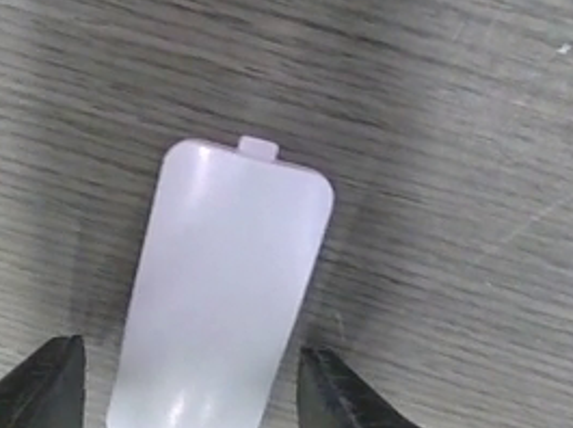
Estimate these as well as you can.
What depth would a depth sensor at the camera report for the spot at pixel (353, 176)?
134 mm
How far back from the lens is the spot at pixel (416, 370)?
149 mm
How far are the battery cover seen at (225, 282) and the spot at pixel (427, 78) from each other? (Use 'missing' if it's out of view.)
45 mm
